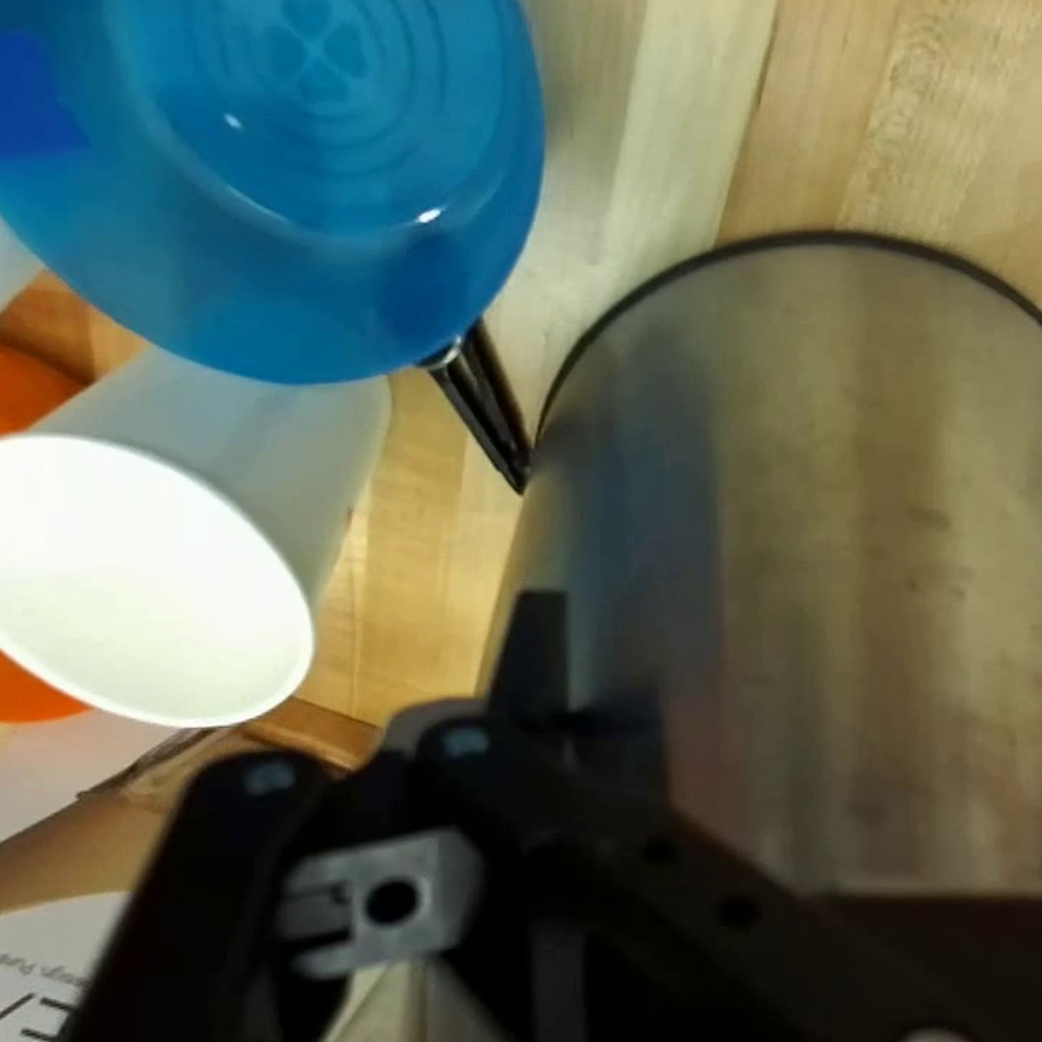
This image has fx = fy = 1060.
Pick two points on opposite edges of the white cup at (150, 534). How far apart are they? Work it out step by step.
Physical span ~ 8.2 cm
Edges: (128, 715), (173, 357)
Span in the image = sqrt((173 - 128)**2 + (715 - 357)**2) = 361 px
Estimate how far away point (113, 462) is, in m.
0.20
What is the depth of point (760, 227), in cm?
24.7
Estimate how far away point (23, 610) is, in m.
0.23
